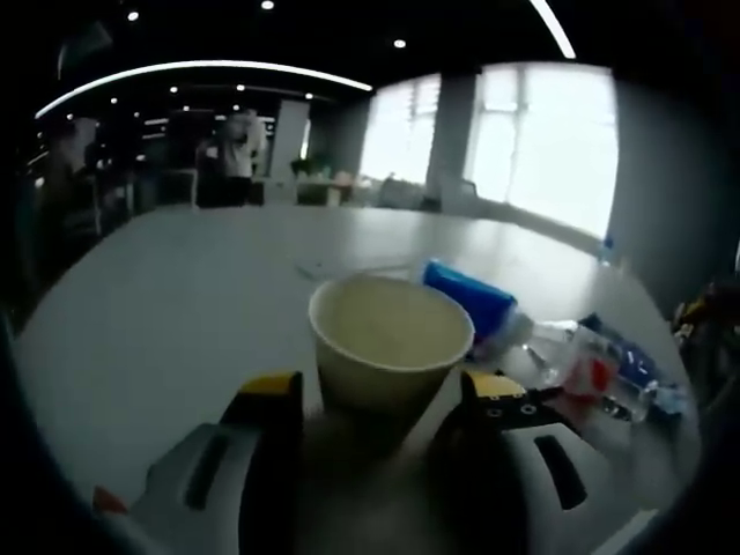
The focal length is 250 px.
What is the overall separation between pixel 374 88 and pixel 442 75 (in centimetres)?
173.8

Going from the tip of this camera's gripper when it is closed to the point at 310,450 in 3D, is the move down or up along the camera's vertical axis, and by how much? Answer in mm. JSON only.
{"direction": "down", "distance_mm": 45}

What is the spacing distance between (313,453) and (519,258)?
2.298ft

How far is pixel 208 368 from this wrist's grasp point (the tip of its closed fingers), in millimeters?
121

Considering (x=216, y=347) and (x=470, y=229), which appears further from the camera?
(x=470, y=229)

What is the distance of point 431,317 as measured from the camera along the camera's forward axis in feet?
0.40

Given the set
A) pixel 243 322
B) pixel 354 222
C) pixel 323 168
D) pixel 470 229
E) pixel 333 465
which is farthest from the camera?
pixel 323 168

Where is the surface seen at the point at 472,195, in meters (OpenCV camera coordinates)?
(0.658, -0.541, 1.605)

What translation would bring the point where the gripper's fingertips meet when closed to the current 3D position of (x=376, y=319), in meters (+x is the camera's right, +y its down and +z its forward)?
(0.001, -0.025, 0.007)

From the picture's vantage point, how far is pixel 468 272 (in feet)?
1.39

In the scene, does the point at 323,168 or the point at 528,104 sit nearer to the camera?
the point at 528,104

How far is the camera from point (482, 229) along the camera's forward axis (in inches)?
41.36

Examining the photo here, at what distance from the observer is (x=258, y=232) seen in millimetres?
463

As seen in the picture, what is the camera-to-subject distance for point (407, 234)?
646 mm

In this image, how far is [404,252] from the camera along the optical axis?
1.559ft

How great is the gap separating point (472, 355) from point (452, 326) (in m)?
0.11

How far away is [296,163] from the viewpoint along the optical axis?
3150 millimetres

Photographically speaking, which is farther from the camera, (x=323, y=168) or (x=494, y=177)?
(x=323, y=168)

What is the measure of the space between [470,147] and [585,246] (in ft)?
5.70

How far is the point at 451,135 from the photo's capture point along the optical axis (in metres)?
2.72

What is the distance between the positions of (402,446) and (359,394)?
0.07 metres

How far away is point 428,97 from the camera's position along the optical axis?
2.92m

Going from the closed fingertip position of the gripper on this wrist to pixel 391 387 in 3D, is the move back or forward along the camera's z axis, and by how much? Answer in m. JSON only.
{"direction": "back", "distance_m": 0.051}

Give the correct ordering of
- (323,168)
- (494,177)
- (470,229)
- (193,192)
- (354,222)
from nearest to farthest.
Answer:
(354,222), (470,229), (193,192), (494,177), (323,168)

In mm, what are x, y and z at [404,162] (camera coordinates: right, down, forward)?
(374, -1686, 3511)

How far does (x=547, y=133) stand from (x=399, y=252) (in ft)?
8.12

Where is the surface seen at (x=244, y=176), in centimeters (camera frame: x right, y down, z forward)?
(-131.6, -93.2, 200.4)
